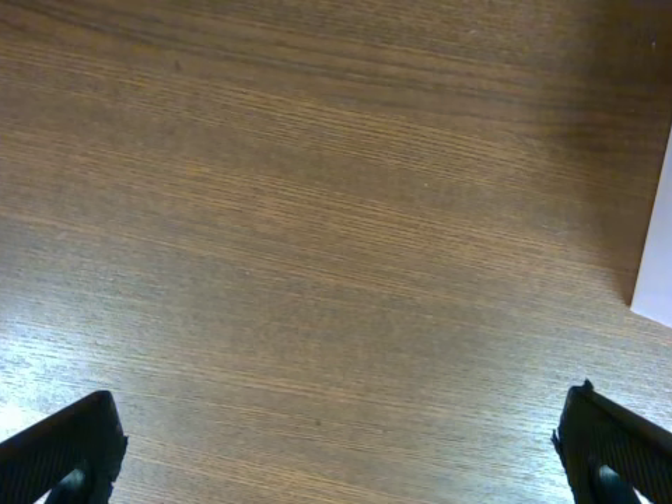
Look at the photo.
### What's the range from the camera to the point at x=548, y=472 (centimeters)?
About 27.5 centimeters.

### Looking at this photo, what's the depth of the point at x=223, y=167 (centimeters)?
25.4 centimeters.

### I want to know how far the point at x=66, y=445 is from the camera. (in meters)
0.078 meters from the camera.

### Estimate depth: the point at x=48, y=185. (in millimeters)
Maybe 257 millimeters.

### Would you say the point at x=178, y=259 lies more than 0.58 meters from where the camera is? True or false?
False.

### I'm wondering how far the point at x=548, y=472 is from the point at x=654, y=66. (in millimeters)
The distance is about 243 millimeters.

